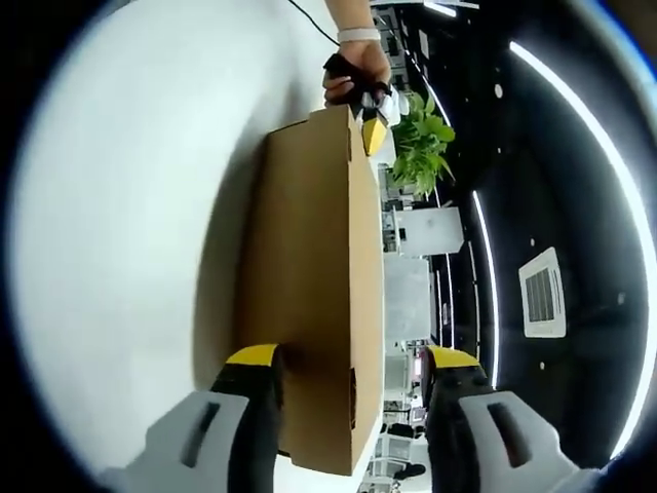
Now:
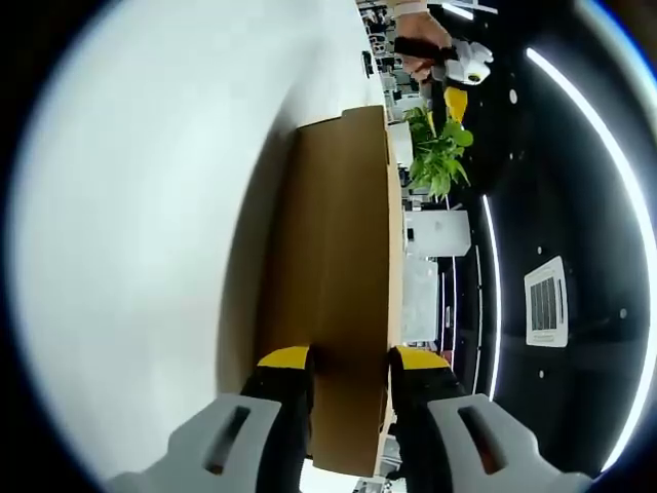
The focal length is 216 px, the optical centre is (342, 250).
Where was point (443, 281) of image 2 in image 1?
[439, 279]
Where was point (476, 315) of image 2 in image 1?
[473, 311]
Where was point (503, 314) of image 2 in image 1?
[500, 308]
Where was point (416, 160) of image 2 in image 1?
[399, 158]
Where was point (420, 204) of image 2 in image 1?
[411, 204]
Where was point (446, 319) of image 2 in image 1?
[443, 317]
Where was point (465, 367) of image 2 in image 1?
hidden
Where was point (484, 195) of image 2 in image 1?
[473, 191]
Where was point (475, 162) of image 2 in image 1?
[463, 158]
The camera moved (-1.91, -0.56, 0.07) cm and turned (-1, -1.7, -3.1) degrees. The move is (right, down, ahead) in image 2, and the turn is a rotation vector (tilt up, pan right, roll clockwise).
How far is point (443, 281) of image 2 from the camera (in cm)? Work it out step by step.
Same point in image 1: (439, 279)
Lens distortion: too large to triangulate
Estimated depth ≈ 505.0 cm
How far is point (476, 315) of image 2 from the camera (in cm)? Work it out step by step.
Same point in image 1: (473, 311)
Lens distortion: too large to triangulate
Estimated depth ≈ 417.0 cm
